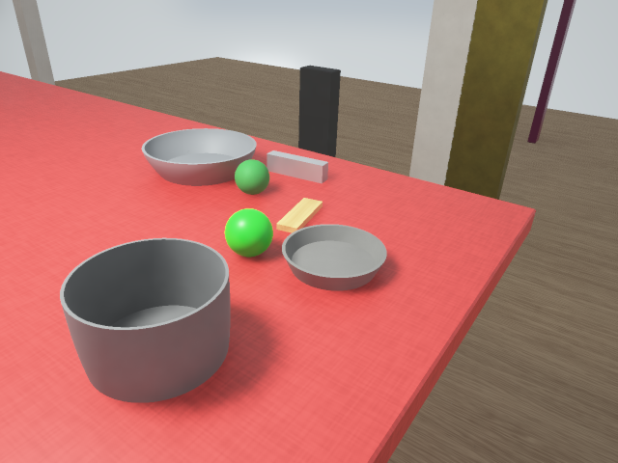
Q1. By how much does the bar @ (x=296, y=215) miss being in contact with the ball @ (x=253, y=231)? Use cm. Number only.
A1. 3.3

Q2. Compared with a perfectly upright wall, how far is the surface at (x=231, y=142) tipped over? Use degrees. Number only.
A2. 26

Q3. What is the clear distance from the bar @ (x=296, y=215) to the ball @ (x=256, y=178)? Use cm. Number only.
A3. 4.5

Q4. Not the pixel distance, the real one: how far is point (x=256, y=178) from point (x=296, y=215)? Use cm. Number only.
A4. 7.0

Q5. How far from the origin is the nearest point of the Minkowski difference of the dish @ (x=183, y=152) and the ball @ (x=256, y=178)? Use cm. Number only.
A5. 1.2

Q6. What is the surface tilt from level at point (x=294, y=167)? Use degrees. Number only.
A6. 90

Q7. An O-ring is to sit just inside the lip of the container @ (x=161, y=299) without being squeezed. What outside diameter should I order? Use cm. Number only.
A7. 9.4

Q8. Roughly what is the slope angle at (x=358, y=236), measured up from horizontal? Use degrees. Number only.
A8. 66

